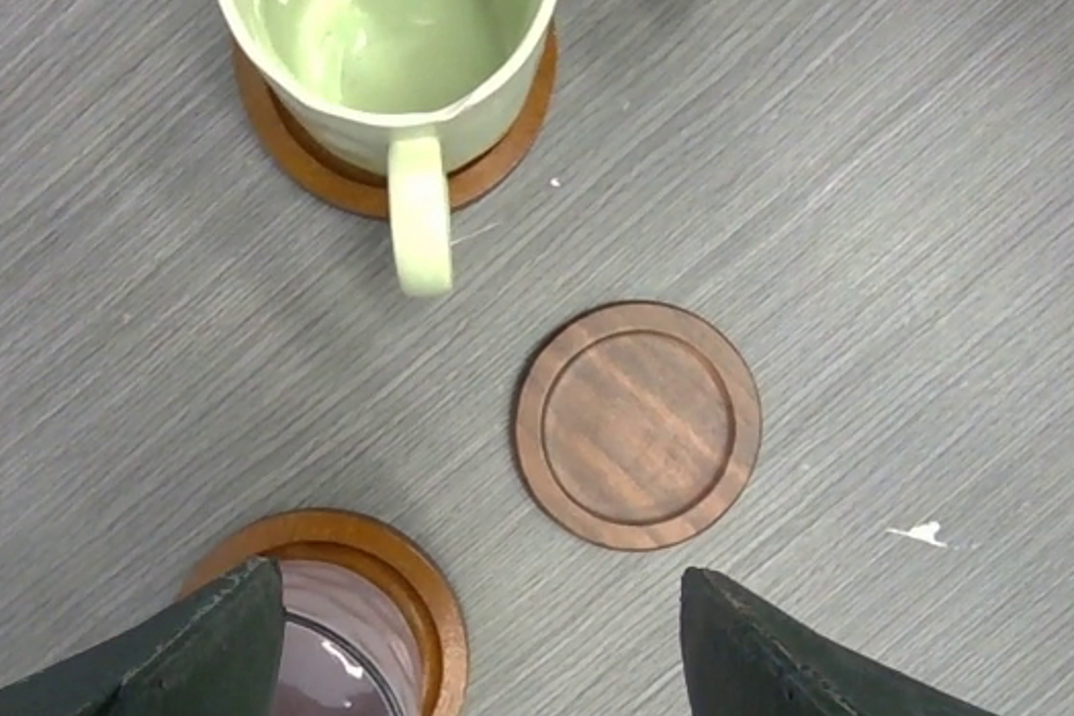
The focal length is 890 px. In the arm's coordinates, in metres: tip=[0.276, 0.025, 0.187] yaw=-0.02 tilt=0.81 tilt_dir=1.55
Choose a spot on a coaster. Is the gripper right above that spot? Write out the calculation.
Coaster: pixel (641, 418)
Going straight down, the gripper lands at: (483, 493)
Offset right in the image: about 0.056 m
Offset up in the image: about 0.027 m
Image right, in the arm's axes = (cos(yaw), sin(yaw)) = (cos(-0.02), sin(-0.02)) = (1.000, -0.020)
Image up, in the arm's axes = (-sin(yaw), cos(yaw)) = (0.020, 1.000)
Move = offset right * image right + offset up * image up = 0.056 * (1.000, -0.020) + 0.027 * (0.020, 1.000) = (0.057, 0.026) m
Target = tip + move = (0.276, 0.025) + (0.057, 0.026) = (0.333, 0.051) m
Length of the move = sqrt(0.057^2 + 0.026^2) = 0.063 m
Lined up (within 0.02 m)? 0.063 >= 0.02, so no
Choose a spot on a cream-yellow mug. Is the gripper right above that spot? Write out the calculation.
Cream-yellow mug: pixel (393, 60)
Going straight down, the gripper lands at: (483, 493)
Offset right in the image: about -0.031 m
Offset up in the image: about 0.148 m
Image right, in the arm's axes = (cos(yaw), sin(yaw)) = (cos(-0.02), sin(-0.02)) = (1.000, -0.020)
Image up, in the arm's axes = (-sin(yaw), cos(yaw)) = (0.020, 1.000)
Move = offset right * image right + offset up * image up = -0.031 * (1.000, -0.020) + 0.148 * (0.020, 1.000) = (-0.028, 0.149) m
Target = tip + move = (0.276, 0.025) + (-0.028, 0.149) = (0.248, 0.174) m
Length of the move = sqrt((-0.028)^2 + 0.149^2) = 0.152 m
Lined up (within 0.02 m)? 0.152 >= 0.02, so no
